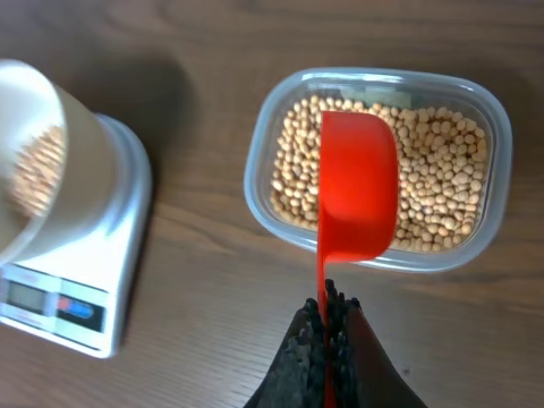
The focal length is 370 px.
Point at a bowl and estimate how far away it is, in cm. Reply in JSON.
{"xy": [13, 103], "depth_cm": 32.8}
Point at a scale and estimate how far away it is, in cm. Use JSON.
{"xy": [61, 294], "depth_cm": 34.7}
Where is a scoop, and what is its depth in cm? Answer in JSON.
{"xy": [358, 154], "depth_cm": 12.4}
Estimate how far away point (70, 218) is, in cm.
28.1
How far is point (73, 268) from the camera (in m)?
0.344
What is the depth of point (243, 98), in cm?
34.7
